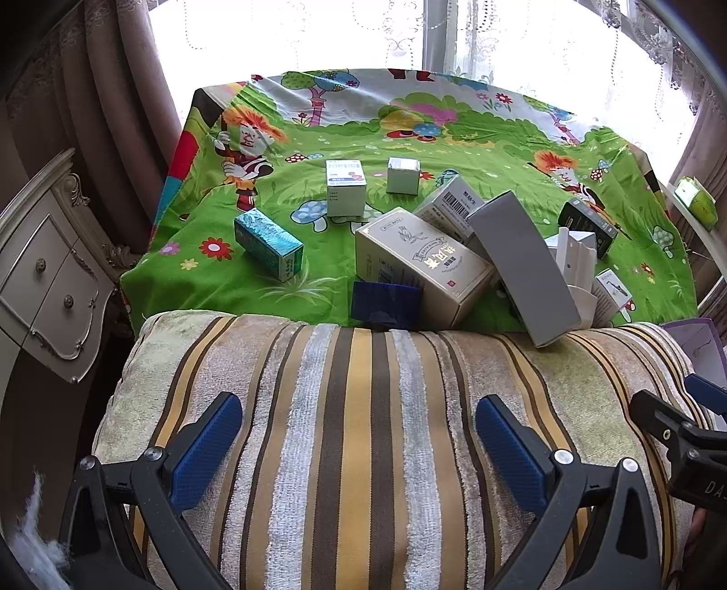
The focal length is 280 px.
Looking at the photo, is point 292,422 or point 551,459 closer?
point 551,459

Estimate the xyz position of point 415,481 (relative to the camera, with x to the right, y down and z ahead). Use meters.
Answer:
(0.020, 0.057, 0.083)

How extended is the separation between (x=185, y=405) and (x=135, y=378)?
0.05m

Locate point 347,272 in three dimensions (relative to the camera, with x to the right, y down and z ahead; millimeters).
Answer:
(-10, -36, 243)

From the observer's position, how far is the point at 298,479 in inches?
3.22

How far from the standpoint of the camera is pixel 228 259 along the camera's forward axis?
0.24 metres

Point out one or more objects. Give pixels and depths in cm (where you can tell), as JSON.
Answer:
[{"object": "teal box", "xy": [268, 242], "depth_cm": 21.6}, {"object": "grey box", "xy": [522, 268], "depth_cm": 13.7}, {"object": "carved cream cabinet", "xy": [46, 272]}, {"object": "green cartoon cloth", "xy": [317, 145], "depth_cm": 42.6}, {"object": "cream box", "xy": [422, 258], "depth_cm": 18.6}]

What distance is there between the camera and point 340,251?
0.26 meters

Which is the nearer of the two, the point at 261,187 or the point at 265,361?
the point at 265,361

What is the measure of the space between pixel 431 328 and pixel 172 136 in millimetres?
620

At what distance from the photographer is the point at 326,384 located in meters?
0.12

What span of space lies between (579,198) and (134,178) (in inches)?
34.96

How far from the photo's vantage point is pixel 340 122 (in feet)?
1.49

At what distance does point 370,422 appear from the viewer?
0.10 metres

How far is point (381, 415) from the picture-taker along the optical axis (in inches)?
4.06

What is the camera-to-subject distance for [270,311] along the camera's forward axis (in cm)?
21.4

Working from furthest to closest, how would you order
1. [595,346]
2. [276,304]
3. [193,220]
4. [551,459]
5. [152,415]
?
[193,220] → [276,304] → [595,346] → [152,415] → [551,459]

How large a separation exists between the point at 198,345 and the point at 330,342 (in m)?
0.07
